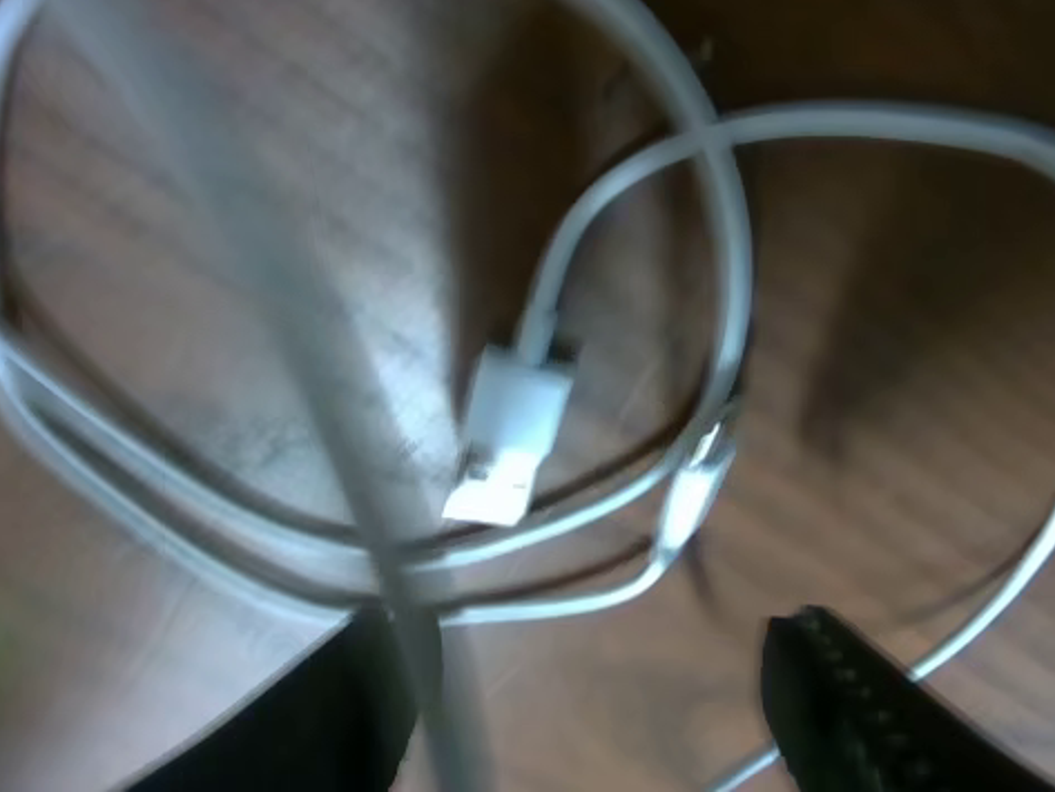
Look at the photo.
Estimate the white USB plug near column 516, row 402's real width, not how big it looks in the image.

Looks like 0.013 m.

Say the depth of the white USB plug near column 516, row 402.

Depth: 0.107 m.

